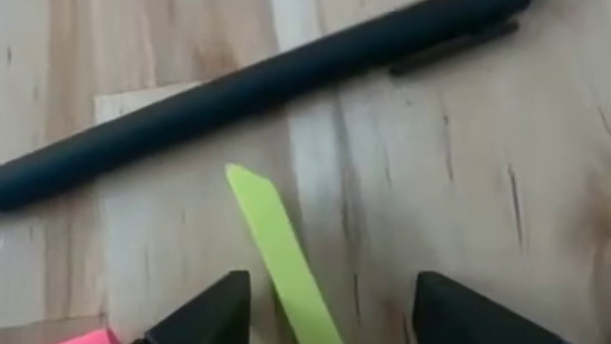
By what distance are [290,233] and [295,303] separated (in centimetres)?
1.4

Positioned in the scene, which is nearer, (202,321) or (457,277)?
(202,321)

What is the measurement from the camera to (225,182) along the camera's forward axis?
0.116 metres

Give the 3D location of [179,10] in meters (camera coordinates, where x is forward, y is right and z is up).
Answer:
(0.126, -0.030, 0.038)

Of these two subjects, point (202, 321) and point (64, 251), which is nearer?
point (202, 321)

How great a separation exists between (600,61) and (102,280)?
0.117 meters

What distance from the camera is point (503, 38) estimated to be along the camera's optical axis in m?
0.119

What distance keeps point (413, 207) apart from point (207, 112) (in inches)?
1.87

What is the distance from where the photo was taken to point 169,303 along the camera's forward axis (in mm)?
110

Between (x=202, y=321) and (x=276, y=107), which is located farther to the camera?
(x=276, y=107)

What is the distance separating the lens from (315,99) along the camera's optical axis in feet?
0.389

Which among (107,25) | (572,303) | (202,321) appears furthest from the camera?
(107,25)

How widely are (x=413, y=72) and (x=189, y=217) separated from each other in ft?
0.191

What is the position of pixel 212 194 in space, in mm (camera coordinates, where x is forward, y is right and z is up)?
(115, -20, -5)

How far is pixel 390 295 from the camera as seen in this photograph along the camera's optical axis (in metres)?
0.108

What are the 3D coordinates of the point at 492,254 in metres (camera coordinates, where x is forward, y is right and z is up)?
(0.109, 0.038, -0.017)

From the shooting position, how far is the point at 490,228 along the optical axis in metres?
0.110

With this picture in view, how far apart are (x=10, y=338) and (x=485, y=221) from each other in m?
0.104

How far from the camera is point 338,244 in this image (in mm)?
111

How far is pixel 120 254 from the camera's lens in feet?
0.372

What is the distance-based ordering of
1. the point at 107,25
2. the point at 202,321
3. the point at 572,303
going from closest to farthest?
the point at 202,321 < the point at 572,303 < the point at 107,25

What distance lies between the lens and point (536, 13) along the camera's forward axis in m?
0.120

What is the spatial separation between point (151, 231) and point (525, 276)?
7.9 centimetres
